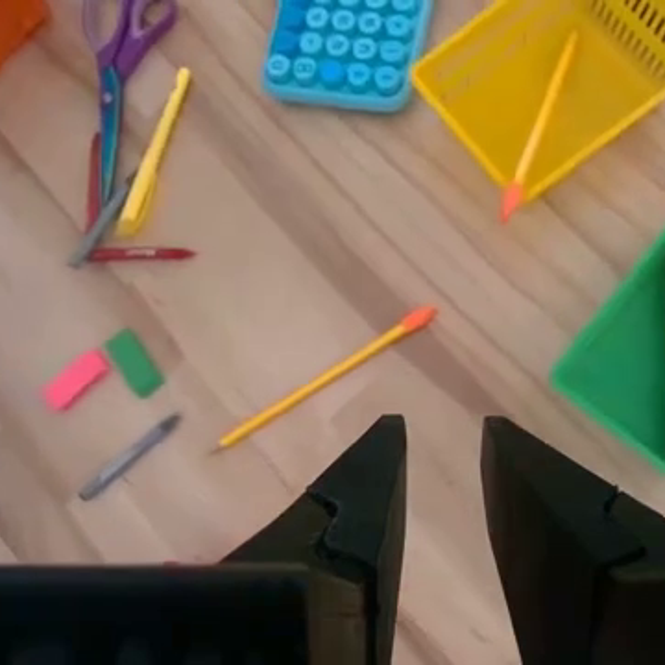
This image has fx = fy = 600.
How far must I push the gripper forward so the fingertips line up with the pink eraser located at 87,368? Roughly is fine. 297 mm
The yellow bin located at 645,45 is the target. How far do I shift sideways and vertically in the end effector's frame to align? 156 mm right / 98 mm up
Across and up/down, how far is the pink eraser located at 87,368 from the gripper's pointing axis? 229 mm left / 116 mm down
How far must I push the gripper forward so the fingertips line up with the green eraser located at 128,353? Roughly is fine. 301 mm
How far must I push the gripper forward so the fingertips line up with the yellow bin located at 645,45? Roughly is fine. 338 mm
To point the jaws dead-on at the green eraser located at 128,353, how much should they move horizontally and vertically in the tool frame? 199 mm left / 106 mm down
